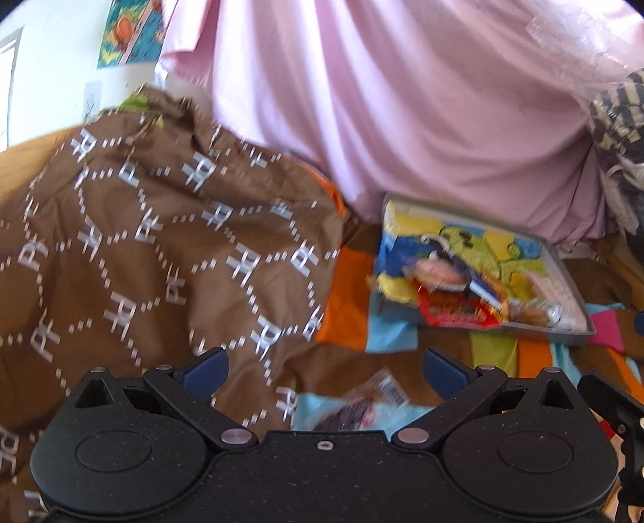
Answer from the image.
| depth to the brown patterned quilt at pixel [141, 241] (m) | 0.248 |
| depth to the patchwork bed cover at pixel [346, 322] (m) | 0.346 |
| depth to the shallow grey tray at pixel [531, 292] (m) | 0.370 |
